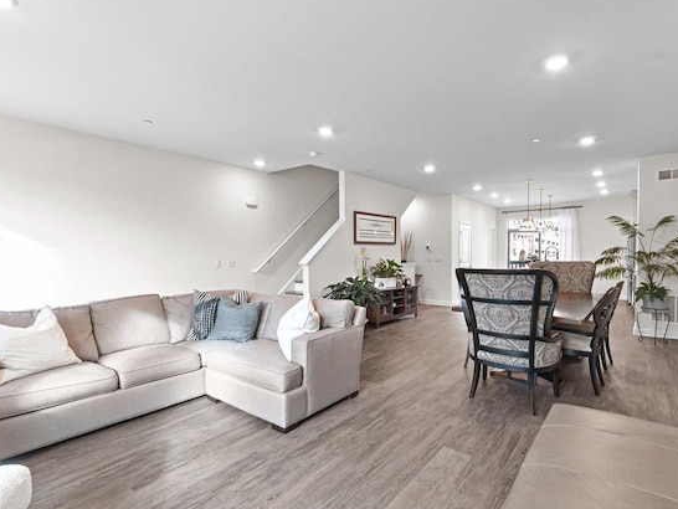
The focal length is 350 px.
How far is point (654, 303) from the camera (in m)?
4.684
